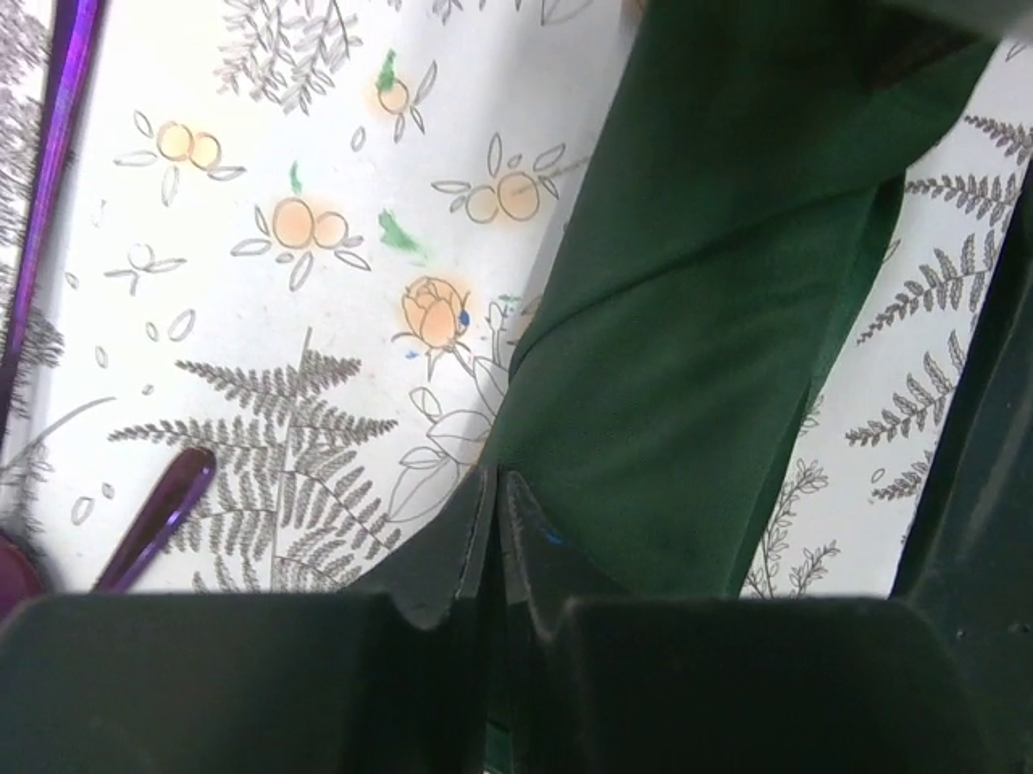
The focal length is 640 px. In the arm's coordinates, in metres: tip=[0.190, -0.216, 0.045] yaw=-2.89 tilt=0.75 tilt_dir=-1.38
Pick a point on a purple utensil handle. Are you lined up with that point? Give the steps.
Purple utensil handle: at (188, 476)
Spot straight below the gripper: (498, 469)
Gap right in the picture ≈ -0.085 m
Gap up in the picture ≈ -0.009 m
Picture right, in the arm's axes = (cos(yaw), sin(yaw)) = (cos(-2.89), sin(-2.89)) = (-0.969, -0.249)
Picture up, in the arm's axes = (-sin(yaw), cos(yaw)) = (0.249, -0.969)
Move = gap right · picture right + gap up · picture up = -0.085 · (-0.969, -0.249) + (-0.009) · (0.249, -0.969) = (0.080, 0.030) m
Goal = tip + move = (0.190, -0.216) + (0.080, 0.030) = (0.270, -0.186) m
Length of the move = √(0.080² + 0.030²) = 0.085 m
Lined up (within 0.02 m)? 0.085 ≥ 0.02, so no
